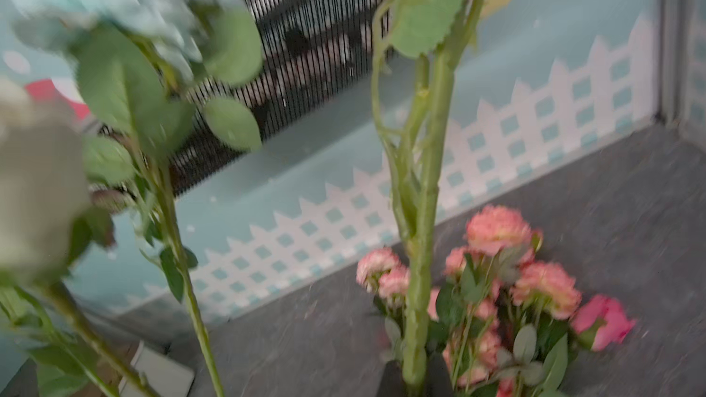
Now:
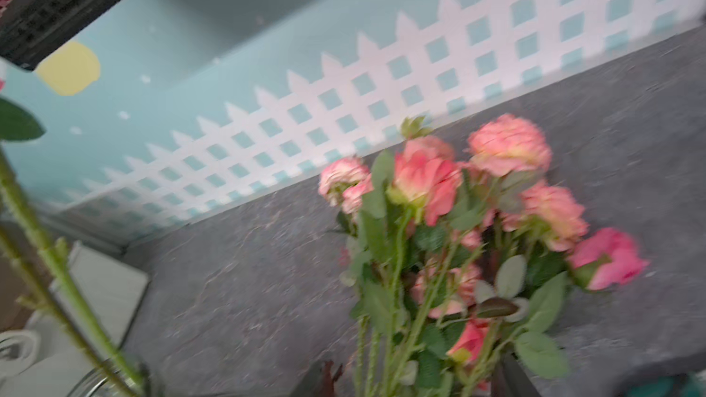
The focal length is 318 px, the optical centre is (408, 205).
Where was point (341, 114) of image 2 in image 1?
[368, 212]
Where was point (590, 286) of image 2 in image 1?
[593, 347]
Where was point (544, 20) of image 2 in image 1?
[527, 130]
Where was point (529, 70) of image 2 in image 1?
[521, 166]
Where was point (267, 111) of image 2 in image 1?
[307, 215]
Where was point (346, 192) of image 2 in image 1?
[381, 279]
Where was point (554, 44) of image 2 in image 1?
[538, 145]
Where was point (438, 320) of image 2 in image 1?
[466, 387]
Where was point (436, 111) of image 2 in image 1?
[448, 204]
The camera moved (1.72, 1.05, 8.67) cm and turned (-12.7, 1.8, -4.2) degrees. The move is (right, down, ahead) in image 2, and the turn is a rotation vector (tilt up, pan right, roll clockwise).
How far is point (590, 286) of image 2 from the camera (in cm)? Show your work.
In image 1: (593, 347)
Lens distortion: small, but non-square pixels can throw off triangulation
Estimated depth ~ 28.1 cm
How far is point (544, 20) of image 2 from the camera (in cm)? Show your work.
In image 1: (527, 130)
Lens distortion: small, but non-square pixels can throw off triangulation
Estimated depth ~ 44.4 cm
